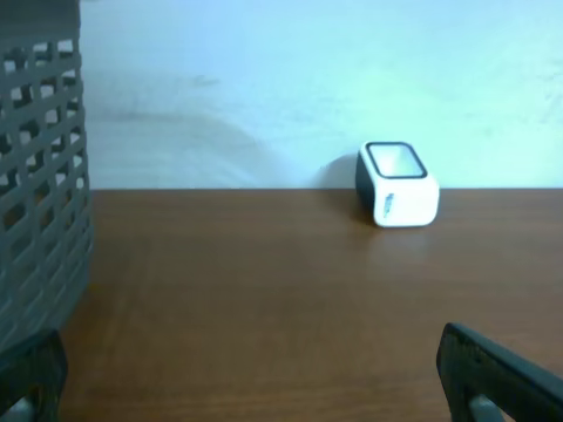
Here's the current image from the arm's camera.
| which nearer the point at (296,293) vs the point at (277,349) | the point at (277,349) |
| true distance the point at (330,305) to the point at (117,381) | 21 cm |
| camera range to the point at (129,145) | 60 cm |
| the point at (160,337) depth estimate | 34 cm |
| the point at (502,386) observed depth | 7 cm |
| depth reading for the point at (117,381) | 29 cm |
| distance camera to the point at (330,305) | 39 cm |
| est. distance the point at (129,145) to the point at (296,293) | 38 cm |
